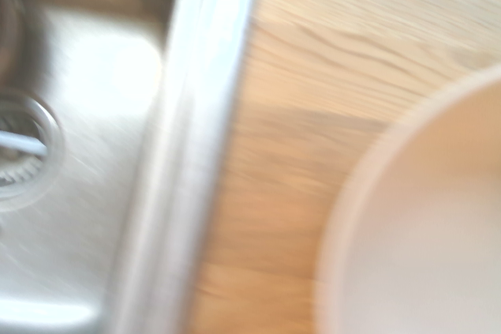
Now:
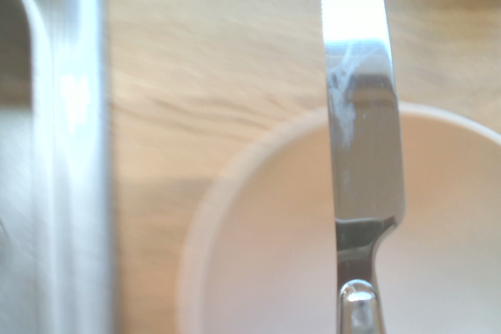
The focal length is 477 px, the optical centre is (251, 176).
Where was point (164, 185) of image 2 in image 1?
[287, 115]
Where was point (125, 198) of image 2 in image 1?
[245, 121]
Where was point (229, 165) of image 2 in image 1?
[359, 106]
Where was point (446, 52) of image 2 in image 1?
out of view
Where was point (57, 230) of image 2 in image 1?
[171, 142]
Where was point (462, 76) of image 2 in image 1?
out of view
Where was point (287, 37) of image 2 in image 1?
out of view
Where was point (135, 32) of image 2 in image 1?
out of view
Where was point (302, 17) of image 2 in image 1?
out of view
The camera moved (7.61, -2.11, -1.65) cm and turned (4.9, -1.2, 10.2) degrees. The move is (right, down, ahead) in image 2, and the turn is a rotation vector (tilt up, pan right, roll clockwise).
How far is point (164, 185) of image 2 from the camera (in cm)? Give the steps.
In image 1: (287, 115)
Lens distortion: small
With the camera's turn undone = (287, 115) rotated by (-4.9, 1.2, -10.2) degrees = (289, 150)
Shift in x = 289 - 164 = 125 px
Pixels from centre = 289 - 251 = 38 px
Depth = (focal length · move right - pixels from centre · move ahead) / shift = (477 · 7.61 - 38 · (-1.65)) / 125 = (3629.97 - (-62.7)) / 125 = 3692.67 / 125 = 29.5 cm
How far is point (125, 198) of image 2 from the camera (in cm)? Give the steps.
In image 1: (245, 121)
Lens distortion: small
With the camera's turn undone = (245, 121) rotated by (-4.9, 1.2, -10.2) degrees = (249, 163)
Shift in x = 249 - 125 = 124 px
Pixels from centre = 249 - 251 = -2 px
Depth = (focal length · move right - pixels from centre · move ahead) / shift = (477 · 7.61 - (-2) · (-1.65)) / 124 = (3629.97 - 3.3) / 124 = 3626.67 / 124 = 29.2 cm
